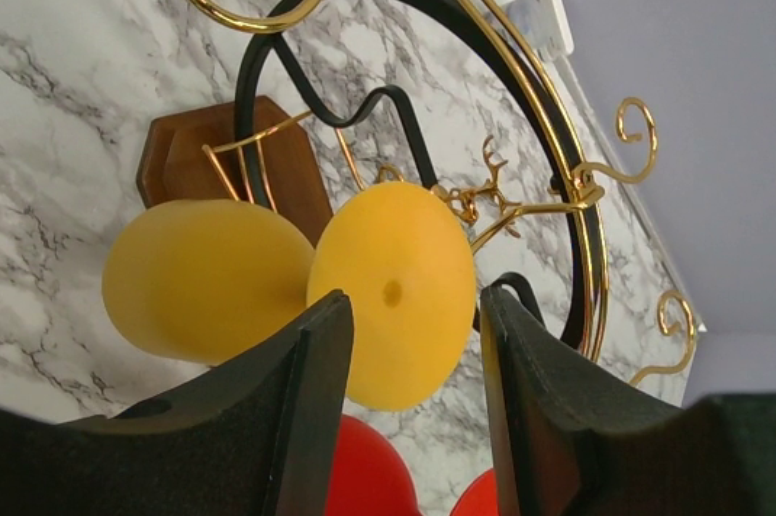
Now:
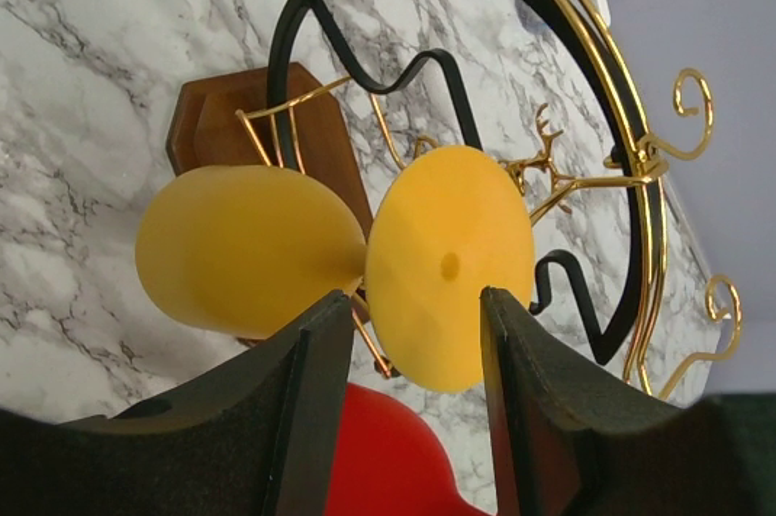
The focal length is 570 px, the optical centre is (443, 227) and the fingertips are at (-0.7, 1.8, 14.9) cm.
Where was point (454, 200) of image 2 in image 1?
[394, 232]
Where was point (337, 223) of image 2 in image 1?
[294, 253]
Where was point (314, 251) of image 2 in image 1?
[271, 280]
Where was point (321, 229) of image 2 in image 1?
[280, 259]
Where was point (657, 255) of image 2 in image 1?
[599, 276]
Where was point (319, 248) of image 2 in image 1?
[277, 277]
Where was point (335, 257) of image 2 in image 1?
[291, 285]
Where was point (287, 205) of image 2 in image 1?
[249, 235]
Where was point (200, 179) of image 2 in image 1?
[168, 212]
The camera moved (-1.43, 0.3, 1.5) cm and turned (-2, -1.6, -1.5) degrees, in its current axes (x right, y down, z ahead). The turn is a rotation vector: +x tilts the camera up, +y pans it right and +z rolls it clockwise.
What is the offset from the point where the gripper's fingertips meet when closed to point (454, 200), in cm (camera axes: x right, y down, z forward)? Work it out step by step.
Match in image 1: (394, 232)
Lens distortion: small
Without the rotation = (394, 232) rotated by (2, 1.6, 1.5) degrees = (410, 211)
Disparity in x = 410 - 454 = -44 px
Pixels from centre = 410 - 443 = -33 px
Depth = (focal length * move right - pixels from centre * move ahead) / disparity = (570 * (-1.43) - (-33) * 1.5) / (-44) = (-815.1 - (-49.5)) / (-44) = -765.6 / (-44) = 17.4 cm
Right of the camera = (x - centre x) * depth / focal length = (454 - 443) * 17.4 / 570 = 0.3 cm
Down from the camera = (y - centre y) * depth / focal length = (200 - 227) * 17.4 / 570 = -0.8 cm
Offset = (right, down, depth) - fingertips = (0.3, -0.8, 17.4) - (-0.7, 1.8, 14.9) = (1.0, -2.6, 2.5) cm
Would the fingertips close on that exact spot? no
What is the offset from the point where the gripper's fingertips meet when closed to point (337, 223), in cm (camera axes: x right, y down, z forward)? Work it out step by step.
Match in image 1: (294, 253)
Lens distortion: small
Without the rotation = (294, 253) rotated by (2, 1.6, 1.5) degrees = (311, 229)
Disparity in x = 311 - 337 = -26 px
Pixels from centre = 311 - 443 = -132 px
Depth = (focal length * move right - pixels from centre * move ahead) / disparity = (570 * (-1.43) - (-132) * 1.5) / (-26) = (-815.1 - (-198)) / (-26) = -617.1 / (-26) = 23.7 cm
Right of the camera = (x - centre x) * depth / focal length = (337 - 443) * 23.7 / 570 = -4.4 cm
Down from the camera = (y - centre y) * depth / focal length = (223 - 227) * 23.7 / 570 = -0.2 cm
Offset = (right, down, depth) - fingertips = (-4.4, -0.2, 23.7) - (-0.7, 1.8, 14.9) = (-3.7, -2.0, 8.8) cm
Would the fingertips close on that exact spot? no
